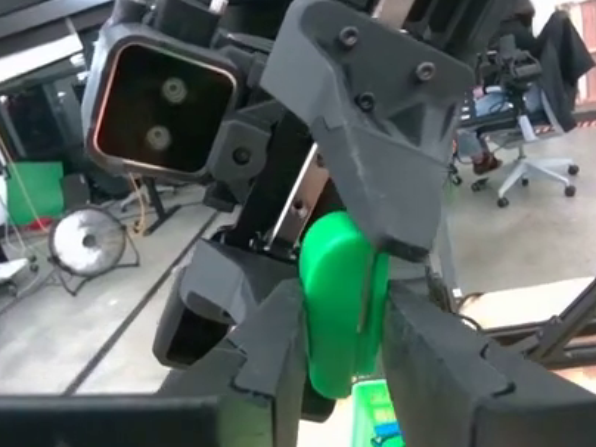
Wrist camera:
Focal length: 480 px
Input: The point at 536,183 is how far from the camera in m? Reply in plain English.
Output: The distance between the lens and the point at 536,183 is 3.28 m.
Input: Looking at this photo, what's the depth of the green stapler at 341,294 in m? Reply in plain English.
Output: The scene depth at the green stapler at 341,294 is 0.10 m.
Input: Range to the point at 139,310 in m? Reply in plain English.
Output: The z-distance from the camera to the point at 139,310 is 3.03 m.
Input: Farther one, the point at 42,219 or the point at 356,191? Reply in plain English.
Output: Checking the point at 42,219 against the point at 356,191, the farther from the camera turns out to be the point at 42,219.
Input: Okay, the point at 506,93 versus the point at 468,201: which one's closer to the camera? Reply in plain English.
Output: Between the point at 468,201 and the point at 506,93, the nearer to the camera turns out to be the point at 506,93.
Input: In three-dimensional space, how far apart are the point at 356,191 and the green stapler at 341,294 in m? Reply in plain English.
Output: The straight-line distance between the point at 356,191 and the green stapler at 341,294 is 0.02 m.
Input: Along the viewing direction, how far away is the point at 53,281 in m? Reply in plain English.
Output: The point at 53,281 appears at a camera distance of 3.96 m.
